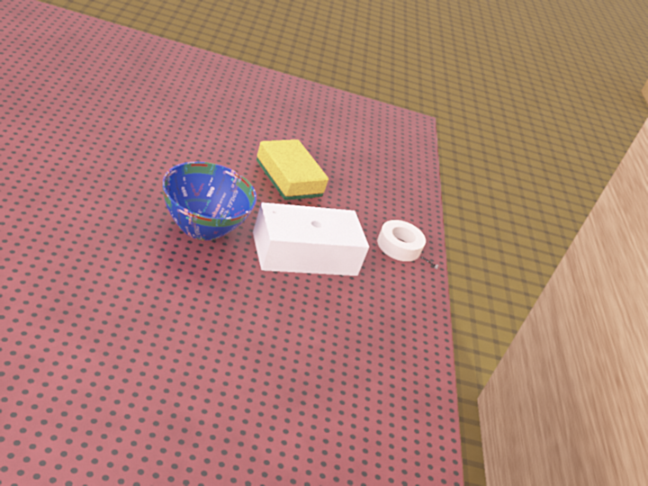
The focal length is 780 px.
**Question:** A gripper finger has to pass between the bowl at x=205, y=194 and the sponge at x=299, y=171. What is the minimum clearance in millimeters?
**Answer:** 80

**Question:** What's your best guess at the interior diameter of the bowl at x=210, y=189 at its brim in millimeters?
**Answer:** 102

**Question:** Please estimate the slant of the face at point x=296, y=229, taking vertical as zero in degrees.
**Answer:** 90

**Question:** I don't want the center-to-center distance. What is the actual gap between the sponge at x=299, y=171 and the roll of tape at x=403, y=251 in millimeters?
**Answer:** 94

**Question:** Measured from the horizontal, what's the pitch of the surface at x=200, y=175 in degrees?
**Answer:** 70

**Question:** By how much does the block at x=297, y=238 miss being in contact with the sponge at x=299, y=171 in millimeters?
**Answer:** 68

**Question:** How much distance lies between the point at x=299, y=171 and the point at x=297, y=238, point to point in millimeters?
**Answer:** 159

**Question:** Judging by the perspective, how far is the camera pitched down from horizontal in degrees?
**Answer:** 37

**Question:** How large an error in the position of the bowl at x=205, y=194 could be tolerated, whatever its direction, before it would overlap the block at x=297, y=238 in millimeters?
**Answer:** 10

